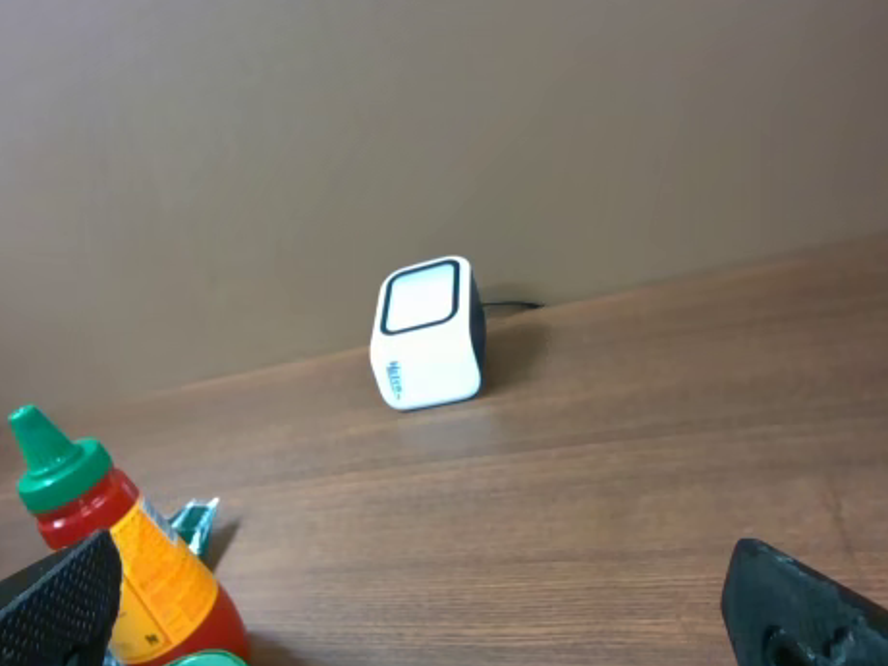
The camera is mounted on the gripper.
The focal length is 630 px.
alignment move for the bottle @ (178, 620)?
A: 12 centimeters right, 18 centimeters up
B: 12 centimeters left, 18 centimeters up
C: 12 centimeters right, 18 centimeters down
D: 12 centimeters left, 18 centimeters down

D

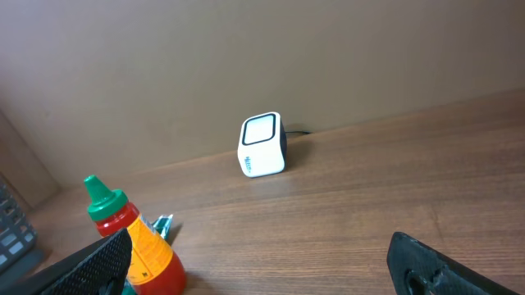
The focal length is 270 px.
alignment move for the bottle @ (156, 271)?
A: 12 centimeters left, 19 centimeters down
B: 12 centimeters left, 19 centimeters up
C: 12 centimeters right, 19 centimeters down
D: 12 centimeters right, 19 centimeters up

A

